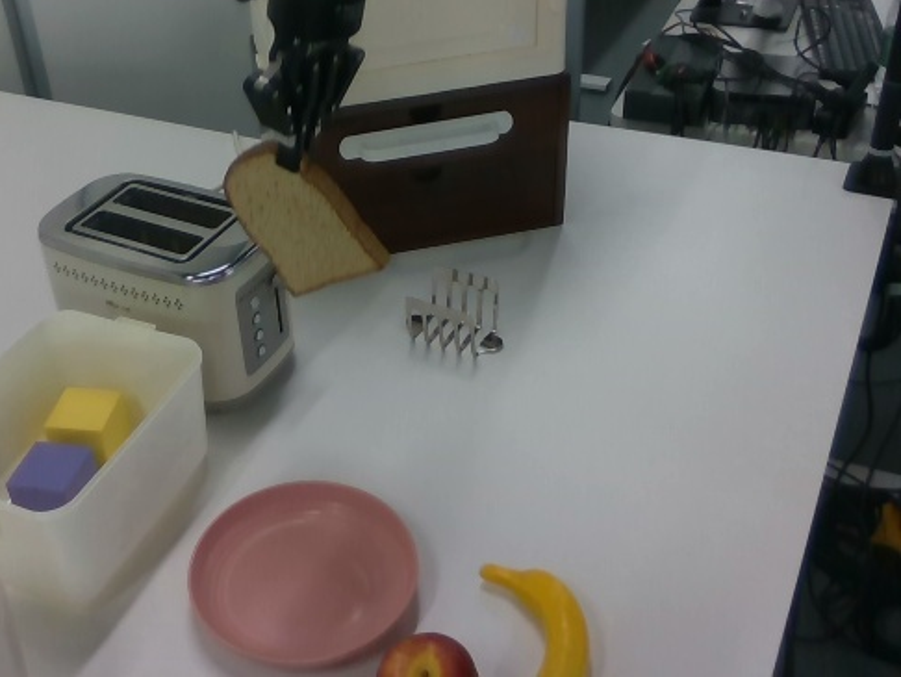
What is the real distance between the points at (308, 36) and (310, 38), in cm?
0.2
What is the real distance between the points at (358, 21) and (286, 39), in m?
0.057
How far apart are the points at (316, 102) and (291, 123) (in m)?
0.034
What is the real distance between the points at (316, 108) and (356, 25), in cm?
8.8
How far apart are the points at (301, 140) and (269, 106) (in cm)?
6.6
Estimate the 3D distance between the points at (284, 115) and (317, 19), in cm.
8.4
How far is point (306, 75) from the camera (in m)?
0.877
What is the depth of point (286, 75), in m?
0.866
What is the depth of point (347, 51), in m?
0.929
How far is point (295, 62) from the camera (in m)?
0.863
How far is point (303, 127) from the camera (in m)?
0.911
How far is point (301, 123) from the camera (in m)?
0.906
